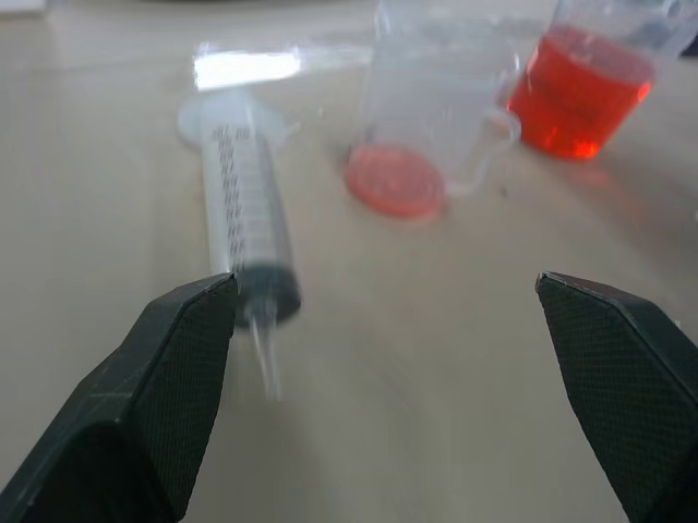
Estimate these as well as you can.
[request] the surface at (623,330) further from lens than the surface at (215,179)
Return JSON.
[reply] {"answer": false}
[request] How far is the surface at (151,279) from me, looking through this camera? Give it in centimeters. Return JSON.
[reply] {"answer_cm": 16.6}
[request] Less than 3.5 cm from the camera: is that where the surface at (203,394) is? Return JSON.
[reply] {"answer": false}
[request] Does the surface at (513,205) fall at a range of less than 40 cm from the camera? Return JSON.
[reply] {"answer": true}
